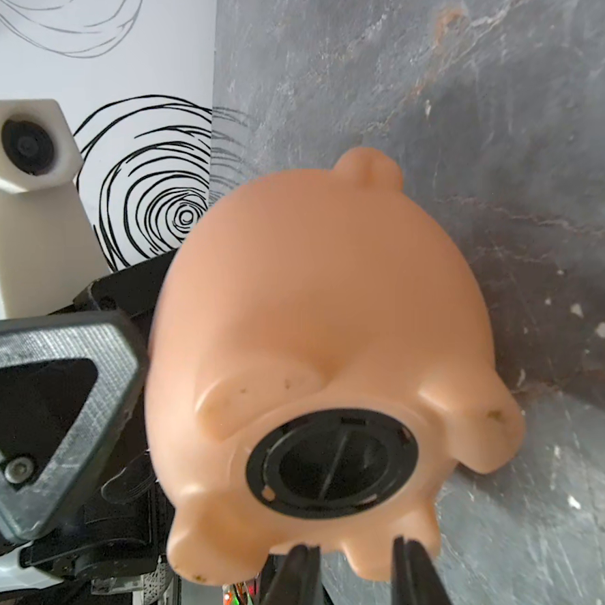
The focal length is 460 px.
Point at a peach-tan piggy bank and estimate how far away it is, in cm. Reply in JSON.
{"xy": [324, 388], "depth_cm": 9.6}
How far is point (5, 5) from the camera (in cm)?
53.0
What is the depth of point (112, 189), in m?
0.614
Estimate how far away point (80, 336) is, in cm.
12.3
